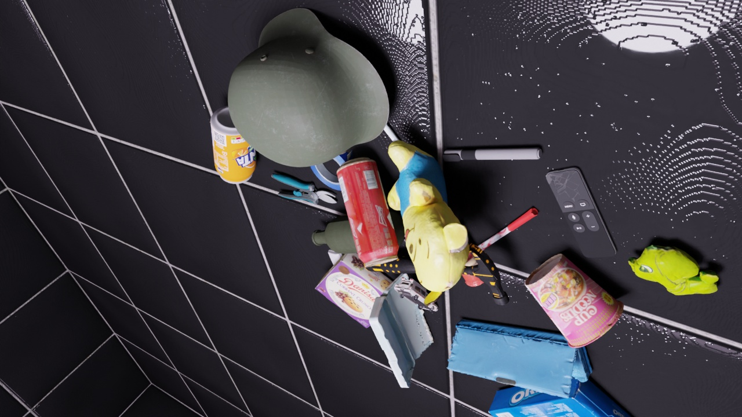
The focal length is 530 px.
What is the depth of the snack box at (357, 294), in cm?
110.4
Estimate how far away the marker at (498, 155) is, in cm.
72.7
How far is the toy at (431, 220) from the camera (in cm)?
76.8
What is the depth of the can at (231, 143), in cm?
99.8
